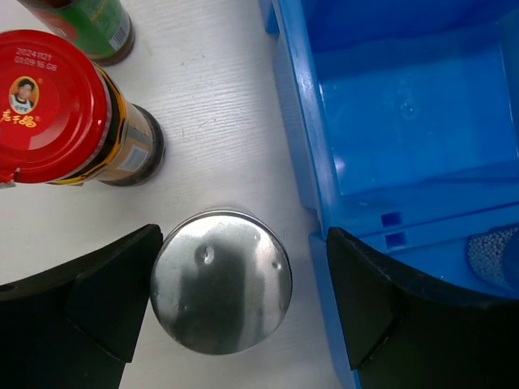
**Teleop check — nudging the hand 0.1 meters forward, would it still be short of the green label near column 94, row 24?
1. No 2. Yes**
2

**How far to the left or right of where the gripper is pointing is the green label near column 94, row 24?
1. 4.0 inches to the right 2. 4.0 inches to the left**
2

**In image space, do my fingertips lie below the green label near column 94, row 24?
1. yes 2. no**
1

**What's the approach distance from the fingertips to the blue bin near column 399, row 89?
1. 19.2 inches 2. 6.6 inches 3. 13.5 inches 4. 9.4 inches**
2

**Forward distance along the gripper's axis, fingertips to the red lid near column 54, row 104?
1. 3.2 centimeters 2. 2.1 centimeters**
1

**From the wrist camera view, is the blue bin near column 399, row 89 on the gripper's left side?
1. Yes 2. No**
2

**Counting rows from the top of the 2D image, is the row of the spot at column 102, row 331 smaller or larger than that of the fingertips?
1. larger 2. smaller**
1

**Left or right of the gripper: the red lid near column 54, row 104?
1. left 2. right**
1

